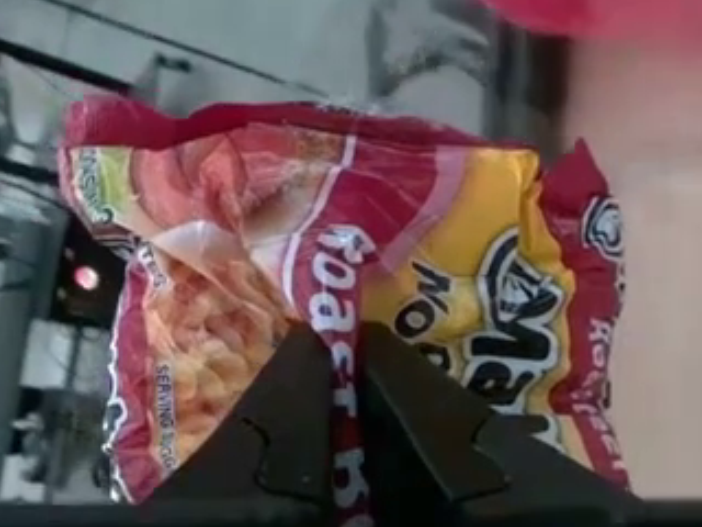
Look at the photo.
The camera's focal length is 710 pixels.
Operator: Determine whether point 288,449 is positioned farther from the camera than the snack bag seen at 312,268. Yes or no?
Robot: no
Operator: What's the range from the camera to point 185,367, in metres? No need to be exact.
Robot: about 0.11 m
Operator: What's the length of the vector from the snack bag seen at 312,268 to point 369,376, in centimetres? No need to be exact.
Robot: about 2 cm
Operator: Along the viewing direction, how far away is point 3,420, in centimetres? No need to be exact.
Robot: about 204 cm
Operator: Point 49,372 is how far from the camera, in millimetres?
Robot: about 2326 mm
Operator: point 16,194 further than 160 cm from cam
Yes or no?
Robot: yes
